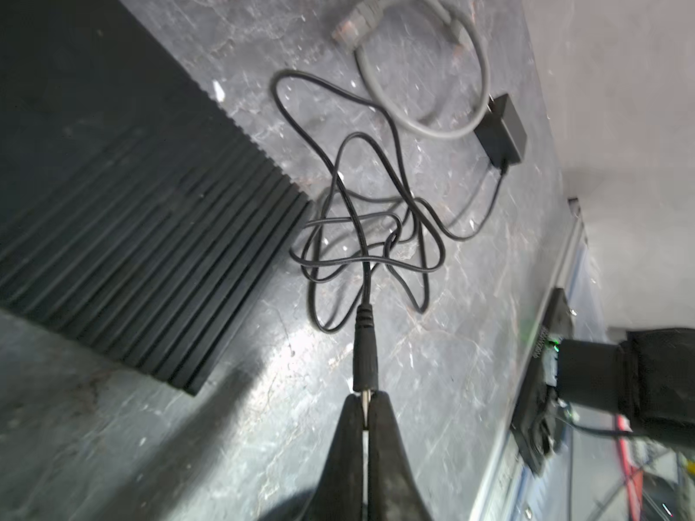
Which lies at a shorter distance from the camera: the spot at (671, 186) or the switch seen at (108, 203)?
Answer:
The switch seen at (108, 203)
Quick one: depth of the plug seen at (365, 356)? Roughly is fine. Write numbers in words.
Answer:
Ninety-one millimetres
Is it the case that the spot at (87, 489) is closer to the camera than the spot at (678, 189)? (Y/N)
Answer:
Y
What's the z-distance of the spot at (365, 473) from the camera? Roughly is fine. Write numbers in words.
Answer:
Seventy-one millimetres
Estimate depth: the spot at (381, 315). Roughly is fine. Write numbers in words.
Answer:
One hundred sixty-three millimetres
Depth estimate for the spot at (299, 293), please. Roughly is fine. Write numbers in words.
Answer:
One hundred thirty-one millimetres
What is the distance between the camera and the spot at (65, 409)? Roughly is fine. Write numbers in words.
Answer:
Eighty-six millimetres
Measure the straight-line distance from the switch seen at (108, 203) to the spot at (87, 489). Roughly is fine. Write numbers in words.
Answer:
Seventy-five millimetres
